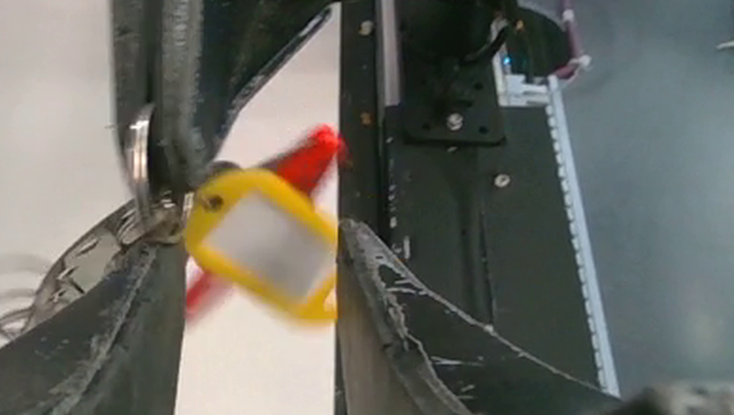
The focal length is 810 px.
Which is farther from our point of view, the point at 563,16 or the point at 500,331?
the point at 563,16

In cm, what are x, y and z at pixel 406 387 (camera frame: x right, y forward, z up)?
(0.3, 8.1, -1.7)

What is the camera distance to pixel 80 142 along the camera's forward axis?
53.9 cm

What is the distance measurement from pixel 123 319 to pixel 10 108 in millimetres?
510

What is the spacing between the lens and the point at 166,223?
13.1 cm

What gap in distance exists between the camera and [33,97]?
554mm

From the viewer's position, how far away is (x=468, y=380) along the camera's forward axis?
0.266 feet

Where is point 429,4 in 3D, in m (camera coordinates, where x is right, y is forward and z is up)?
(0.042, 0.567, 0.142)

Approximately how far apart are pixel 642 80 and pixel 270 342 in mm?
349

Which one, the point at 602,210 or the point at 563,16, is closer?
the point at 602,210

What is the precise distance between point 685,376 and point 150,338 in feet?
1.518

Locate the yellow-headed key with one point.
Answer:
[265,246]

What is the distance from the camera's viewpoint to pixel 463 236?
53.6 cm

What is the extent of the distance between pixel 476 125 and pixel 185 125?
18.41 inches

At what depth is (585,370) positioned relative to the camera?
495 mm

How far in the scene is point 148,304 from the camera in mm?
105

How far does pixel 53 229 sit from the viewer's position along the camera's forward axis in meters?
0.502

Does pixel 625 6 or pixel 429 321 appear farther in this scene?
pixel 625 6
